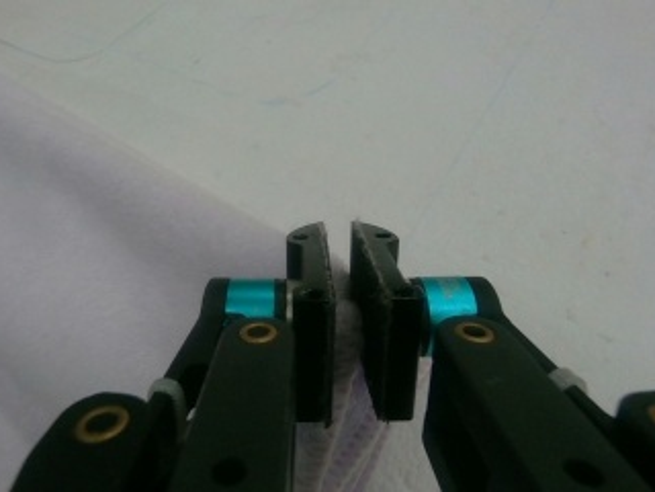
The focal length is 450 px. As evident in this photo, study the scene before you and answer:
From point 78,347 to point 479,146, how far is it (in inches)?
6.83

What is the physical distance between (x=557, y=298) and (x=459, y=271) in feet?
0.104

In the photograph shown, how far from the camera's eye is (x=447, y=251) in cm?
16.4

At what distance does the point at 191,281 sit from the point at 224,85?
112 mm

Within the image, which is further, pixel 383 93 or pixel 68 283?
pixel 383 93

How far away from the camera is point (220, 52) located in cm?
23.6

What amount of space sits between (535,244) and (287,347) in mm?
126

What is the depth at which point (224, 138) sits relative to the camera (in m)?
0.201

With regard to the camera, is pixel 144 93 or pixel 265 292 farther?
pixel 144 93

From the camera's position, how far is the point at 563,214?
0.170 meters

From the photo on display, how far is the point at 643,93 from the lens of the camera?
20.0 centimetres

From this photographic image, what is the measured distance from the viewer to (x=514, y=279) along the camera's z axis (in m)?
0.156

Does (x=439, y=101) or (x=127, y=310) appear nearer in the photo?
(x=127, y=310)

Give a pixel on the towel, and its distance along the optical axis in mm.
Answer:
[13,277], 167 mm

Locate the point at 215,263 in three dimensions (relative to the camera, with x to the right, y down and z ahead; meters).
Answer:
(-0.041, 0.006, 0.159)

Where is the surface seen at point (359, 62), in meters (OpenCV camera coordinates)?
(0.015, -0.091, 0.223)

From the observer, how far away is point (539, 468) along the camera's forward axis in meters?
0.048

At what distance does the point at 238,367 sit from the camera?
0.203ft
